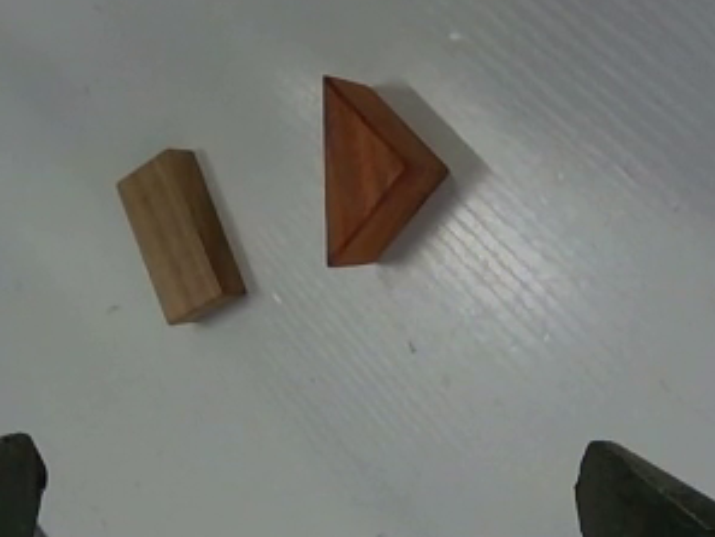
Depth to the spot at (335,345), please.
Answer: Somewhere near 33 cm.
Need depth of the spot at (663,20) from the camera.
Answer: Estimated at 27 cm.
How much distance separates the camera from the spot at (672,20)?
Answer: Estimated at 27 cm.
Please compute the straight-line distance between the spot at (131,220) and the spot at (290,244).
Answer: Somewhere around 7 cm.
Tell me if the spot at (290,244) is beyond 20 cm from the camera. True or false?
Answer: True.
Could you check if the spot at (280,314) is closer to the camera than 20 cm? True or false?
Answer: False.
